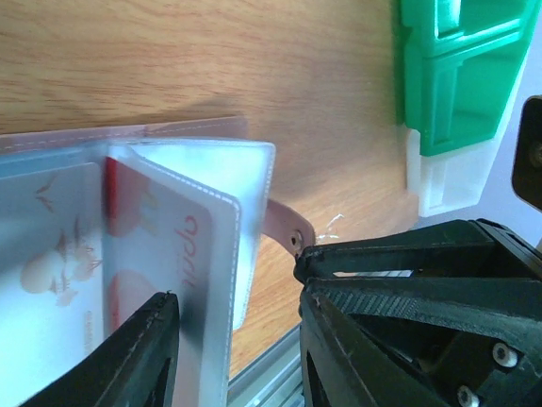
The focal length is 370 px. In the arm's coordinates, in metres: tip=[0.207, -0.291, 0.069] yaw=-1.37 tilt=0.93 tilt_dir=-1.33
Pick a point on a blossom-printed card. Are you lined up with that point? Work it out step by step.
Blossom-printed card: pixel (21, 319)
Spot straight below the gripper: (103, 236)
Gap right in the picture ~ -0.033 m
Gap up in the picture ~ -0.009 m
Picture right, in the arm's axes = (cos(yaw), sin(yaw)) = (cos(-1.37), sin(-1.37)) = (0.199, -0.980)
Picture up, in the arm's axes = (-sin(yaw), cos(yaw)) = (0.980, 0.199)
Move = gap right * picture right + gap up * picture up = -0.033 * (0.199, -0.980) + (-0.009) * (0.980, 0.199) = (-0.015, 0.031) m
New position = tip + move = (0.207, -0.291) + (-0.015, 0.031) = (0.192, -0.260) m
Length of the move = sqrt((-0.015)**2 + 0.031**2) = 0.034 m
Lined up (within 0.02 m)? 0.034 >= 0.02, so no
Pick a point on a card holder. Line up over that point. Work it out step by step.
Card holder: pixel (65, 227)
Spot straight below the gripper: (103, 236)
Gap right in the picture ~ -0.015 m
Gap up in the picture ~ 0.014 m
Picture right, in the arm's axes = (cos(yaw), sin(yaw)) = (cos(-1.37), sin(-1.37)) = (0.199, -0.980)
Picture up, in the arm's axes = (-sin(yaw), cos(yaw)) = (0.980, 0.199)
Move = gap right * picture right + gap up * picture up = -0.015 * (0.199, -0.980) + 0.014 * (0.980, 0.199) = (0.011, 0.017) m
New position = tip + move = (0.207, -0.291) + (0.011, 0.017) = (0.218, -0.274) m
Length of the move = sqrt(0.011**2 + 0.017**2) = 0.02025 m
Already lined up (within 0.02 m)? 0.02025 >= 0.02, so no
